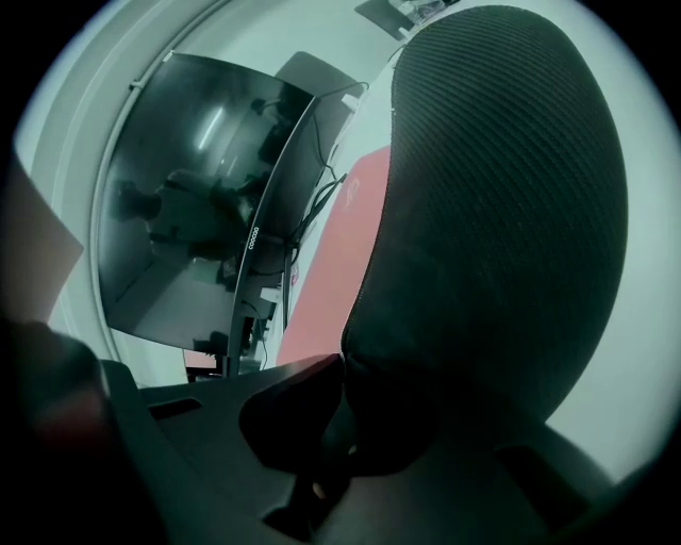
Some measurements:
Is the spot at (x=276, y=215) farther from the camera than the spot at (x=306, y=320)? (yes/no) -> Yes.
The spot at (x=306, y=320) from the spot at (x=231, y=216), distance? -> About 9.0 inches.
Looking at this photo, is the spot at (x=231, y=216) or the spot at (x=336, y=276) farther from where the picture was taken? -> The spot at (x=231, y=216).
